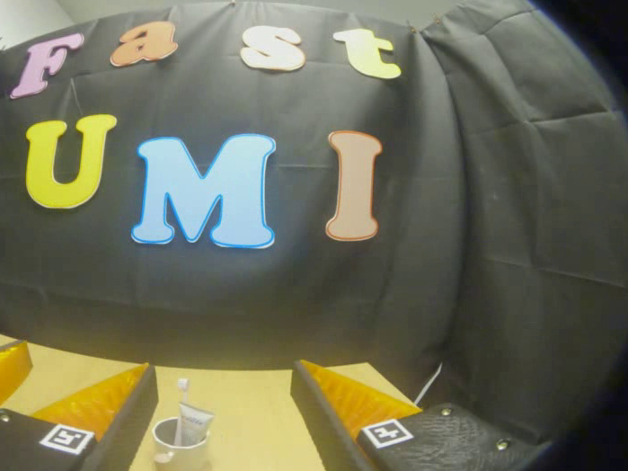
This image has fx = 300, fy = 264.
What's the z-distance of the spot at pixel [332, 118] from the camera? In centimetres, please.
approx. 77.2cm

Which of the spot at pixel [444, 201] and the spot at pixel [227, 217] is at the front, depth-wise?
the spot at pixel [227, 217]

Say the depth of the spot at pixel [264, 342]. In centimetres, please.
approx. 71.6cm

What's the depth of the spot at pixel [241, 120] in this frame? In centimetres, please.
approx. 71.9cm

